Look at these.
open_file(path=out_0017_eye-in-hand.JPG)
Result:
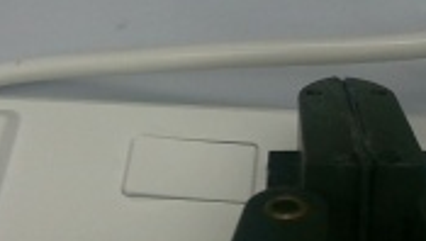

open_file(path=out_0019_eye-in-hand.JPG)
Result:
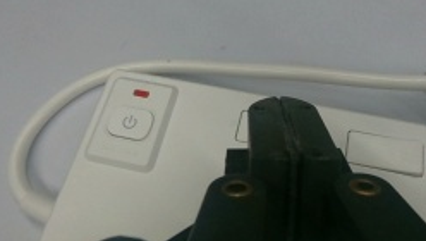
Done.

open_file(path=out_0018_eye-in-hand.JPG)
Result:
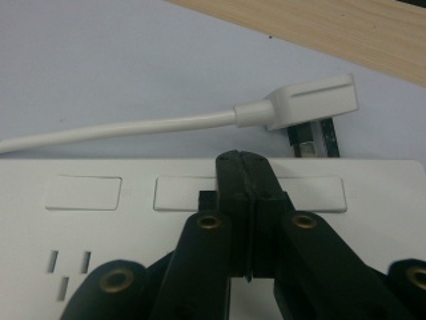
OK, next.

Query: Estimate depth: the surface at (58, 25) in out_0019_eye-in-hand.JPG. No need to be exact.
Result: 0.22 m
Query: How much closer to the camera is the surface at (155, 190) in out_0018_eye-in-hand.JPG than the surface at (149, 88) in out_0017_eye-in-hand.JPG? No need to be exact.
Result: 0.05 m
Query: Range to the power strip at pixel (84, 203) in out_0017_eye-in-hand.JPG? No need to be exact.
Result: 0.12 m
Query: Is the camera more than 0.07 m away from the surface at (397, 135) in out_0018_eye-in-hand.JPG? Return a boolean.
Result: True
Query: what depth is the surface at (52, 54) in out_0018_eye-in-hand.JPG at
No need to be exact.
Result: 0.19 m
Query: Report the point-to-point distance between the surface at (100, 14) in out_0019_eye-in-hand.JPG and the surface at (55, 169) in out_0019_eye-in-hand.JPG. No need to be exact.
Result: 0.09 m
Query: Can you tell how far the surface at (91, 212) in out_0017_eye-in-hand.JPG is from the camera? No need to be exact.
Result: 0.12 m
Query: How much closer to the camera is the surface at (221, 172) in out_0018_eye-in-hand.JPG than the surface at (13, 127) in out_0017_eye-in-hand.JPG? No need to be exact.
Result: 0.04 m
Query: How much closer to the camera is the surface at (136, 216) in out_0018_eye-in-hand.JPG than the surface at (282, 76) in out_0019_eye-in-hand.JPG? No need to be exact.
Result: 0.06 m
